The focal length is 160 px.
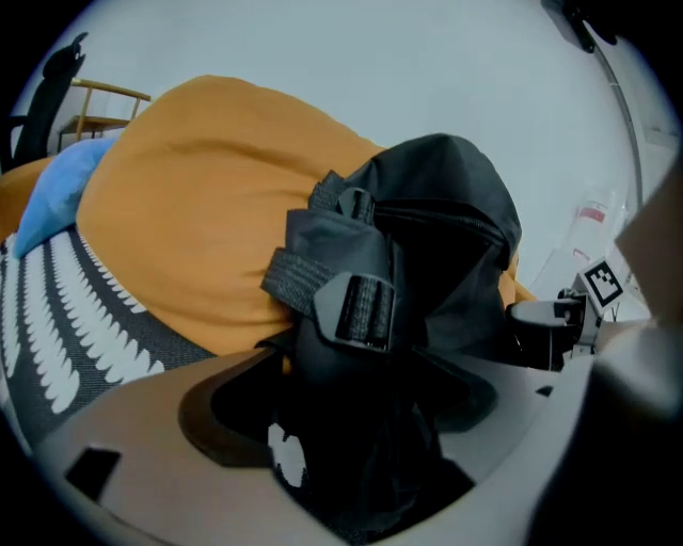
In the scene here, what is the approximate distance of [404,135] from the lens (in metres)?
0.367
